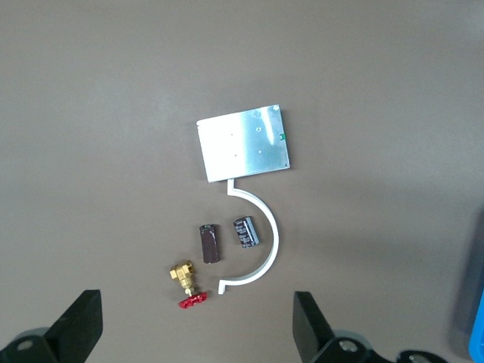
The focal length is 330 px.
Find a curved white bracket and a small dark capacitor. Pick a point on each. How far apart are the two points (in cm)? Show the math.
Curved white bracket: at (242, 194), depth: about 52.9 cm
Small dark capacitor: at (210, 251), depth: about 55.6 cm
Offset across the image: about 11.1 cm
Depth offset = 55.6 - 52.9 = 2.7 cm
Distance = sqrt(offset across the image^2 + depth offset^2) = sqrt(11.1^2 + 2.7^2) = 11.4 cm
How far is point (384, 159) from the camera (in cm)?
51.4
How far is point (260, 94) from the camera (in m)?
0.530
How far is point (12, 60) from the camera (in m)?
0.587
